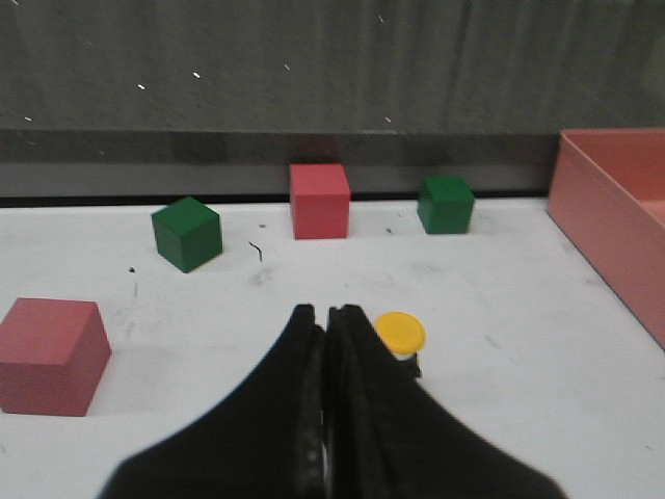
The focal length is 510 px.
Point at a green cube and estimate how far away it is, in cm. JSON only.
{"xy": [188, 228], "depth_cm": 48.7}
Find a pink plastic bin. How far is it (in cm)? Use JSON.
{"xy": [608, 184], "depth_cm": 51.9}
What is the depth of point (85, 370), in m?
0.376
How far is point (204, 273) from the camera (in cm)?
50.8
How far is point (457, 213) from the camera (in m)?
0.574
